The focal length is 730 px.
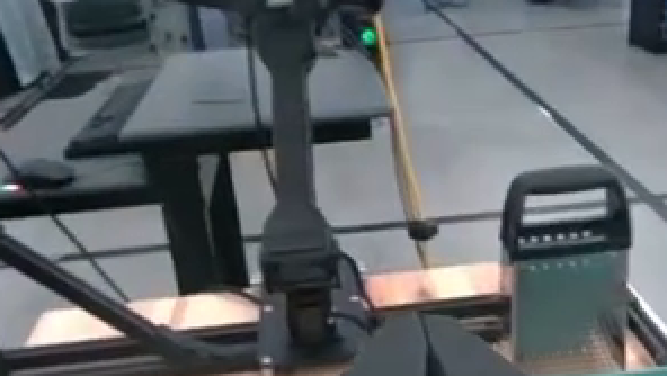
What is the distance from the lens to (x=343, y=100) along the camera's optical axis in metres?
1.296

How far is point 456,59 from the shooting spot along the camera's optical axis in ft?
18.834

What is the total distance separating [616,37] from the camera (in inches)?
232.89

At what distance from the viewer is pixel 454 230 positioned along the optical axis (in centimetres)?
305.6

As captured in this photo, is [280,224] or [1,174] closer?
[280,224]

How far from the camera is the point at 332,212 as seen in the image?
10.806 feet

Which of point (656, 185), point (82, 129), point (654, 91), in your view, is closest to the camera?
point (82, 129)

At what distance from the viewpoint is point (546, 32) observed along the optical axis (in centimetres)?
623.4

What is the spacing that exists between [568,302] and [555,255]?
5.5cm

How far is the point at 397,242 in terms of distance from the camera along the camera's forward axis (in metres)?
2.977

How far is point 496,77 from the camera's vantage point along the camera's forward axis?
5167mm

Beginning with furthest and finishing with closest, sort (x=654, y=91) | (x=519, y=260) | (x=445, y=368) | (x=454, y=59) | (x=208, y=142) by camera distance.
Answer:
(x=454, y=59) → (x=654, y=91) → (x=208, y=142) → (x=519, y=260) → (x=445, y=368)

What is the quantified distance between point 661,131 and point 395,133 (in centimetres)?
289.7

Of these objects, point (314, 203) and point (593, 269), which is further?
point (314, 203)

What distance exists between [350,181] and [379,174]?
0.535ft

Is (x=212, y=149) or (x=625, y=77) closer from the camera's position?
(x=212, y=149)

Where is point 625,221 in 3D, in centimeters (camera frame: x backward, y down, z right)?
(-64.7, 3.1, 26.4)

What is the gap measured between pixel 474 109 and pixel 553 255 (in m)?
4.051

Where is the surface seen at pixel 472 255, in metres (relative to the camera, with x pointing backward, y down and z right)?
(-2.825, 0.266, 0.543)

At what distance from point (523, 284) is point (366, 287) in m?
0.282

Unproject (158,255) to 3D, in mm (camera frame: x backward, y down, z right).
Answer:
(-3037, 283, -717)

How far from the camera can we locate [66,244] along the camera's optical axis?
3179 mm

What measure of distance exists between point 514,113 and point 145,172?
11.405ft
